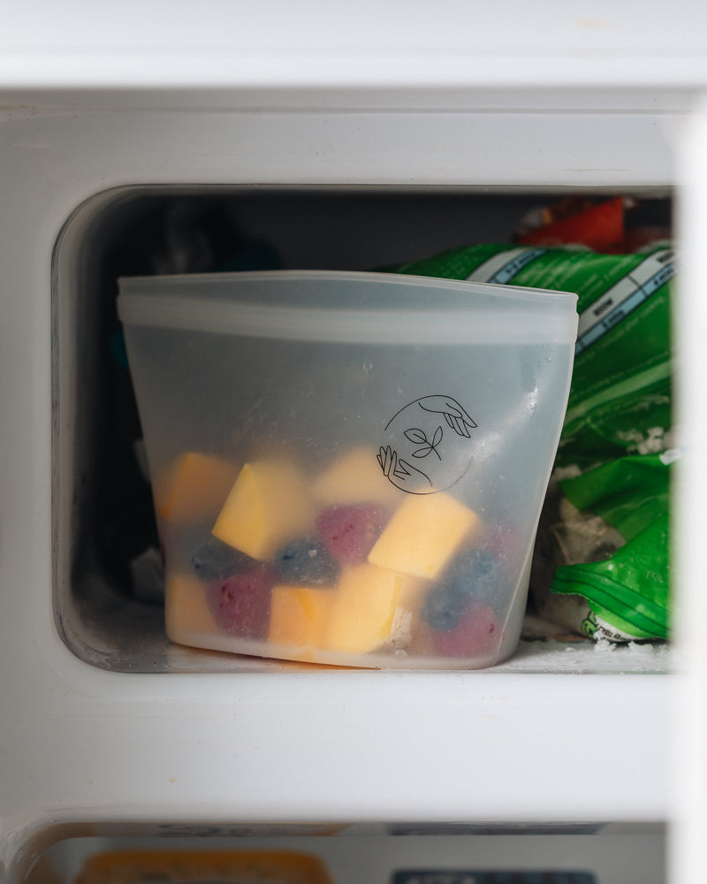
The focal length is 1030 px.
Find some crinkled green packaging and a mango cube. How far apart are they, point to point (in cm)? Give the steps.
Crinkled green packaging: pixel (601, 435), depth: about 41.9 cm
Mango cube: pixel (424, 535), depth: about 36.2 cm
Offset across the image: about 8.4 cm
Depth offset = 41.9 - 36.2 = 5.7 cm
Total distance = sqrt(offset across the image^2 + depth offset^2) = sqrt(8.4^2 + 5.7^2) = 10.2 cm
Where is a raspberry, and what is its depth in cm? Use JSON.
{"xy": [243, 602], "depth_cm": 37.5}
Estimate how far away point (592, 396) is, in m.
0.42
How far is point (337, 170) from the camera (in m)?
0.33
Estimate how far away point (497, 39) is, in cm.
28.1
